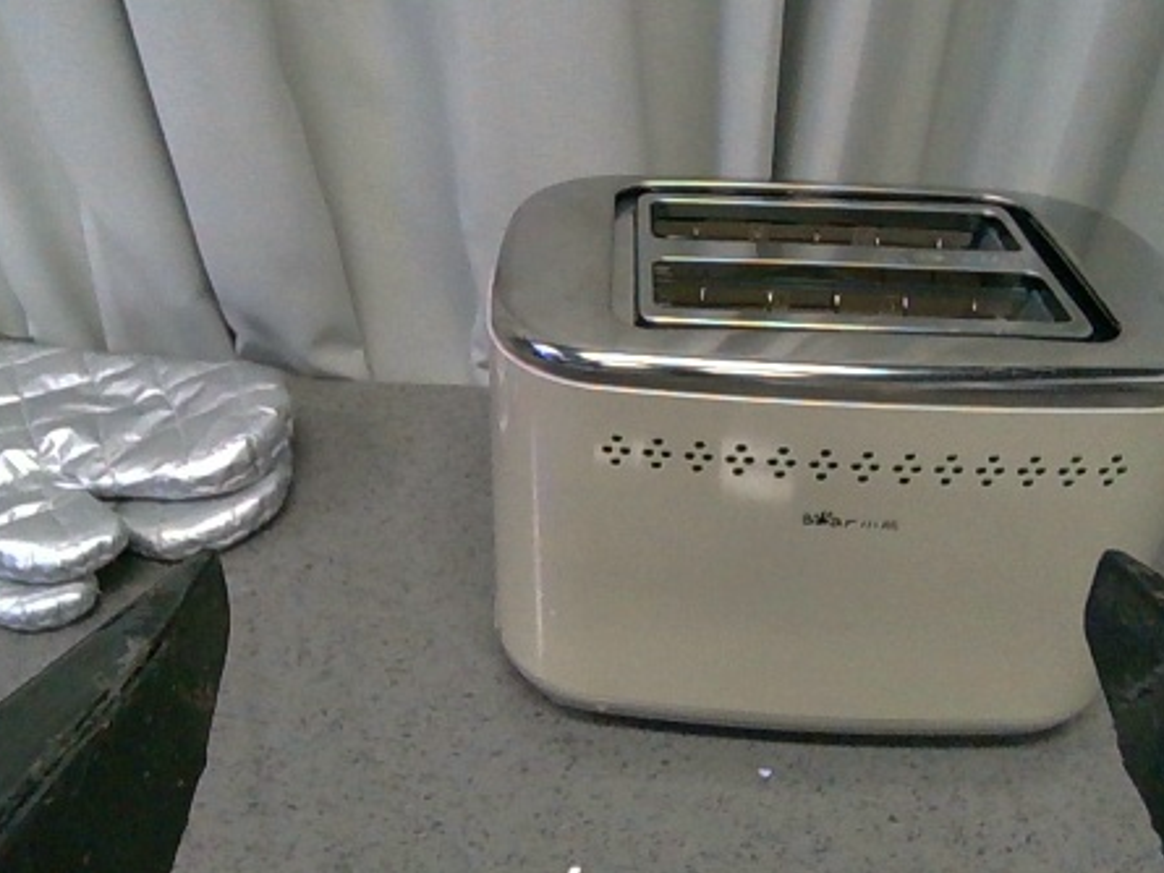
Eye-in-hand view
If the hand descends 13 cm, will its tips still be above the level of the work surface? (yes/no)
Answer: yes
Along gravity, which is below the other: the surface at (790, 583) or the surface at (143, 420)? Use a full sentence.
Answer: Of the surface at (790, 583) and the surface at (143, 420), the surface at (143, 420) is lower.
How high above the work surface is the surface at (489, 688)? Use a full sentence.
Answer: The surface at (489, 688) is 0.0 cm above the work surface.
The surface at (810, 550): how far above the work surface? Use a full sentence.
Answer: The surface at (810, 550) is 10.8 cm above the work surface.
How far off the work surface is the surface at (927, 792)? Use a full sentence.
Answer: Measured up from the work surface, the surface at (927, 792) is at 0.0 cm.
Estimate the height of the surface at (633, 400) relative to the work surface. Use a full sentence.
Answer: The surface at (633, 400) is 16.7 cm above the work surface.
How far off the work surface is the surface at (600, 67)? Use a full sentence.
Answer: Measured up from the work surface, the surface at (600, 67) is at 20.0 cm.
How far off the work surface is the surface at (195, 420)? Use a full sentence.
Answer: Measured up from the work surface, the surface at (195, 420) is at 4.5 cm.
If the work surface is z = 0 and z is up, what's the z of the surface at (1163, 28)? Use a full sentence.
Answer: Relative to the work surface, the height of the surface at (1163, 28) is 21.8 cm.
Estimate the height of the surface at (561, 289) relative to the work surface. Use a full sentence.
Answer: Measured up from the work surface, the surface at (561, 289) is at 18.3 cm.
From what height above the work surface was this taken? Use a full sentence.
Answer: The lens's height over the work surface is 35.3 cm.
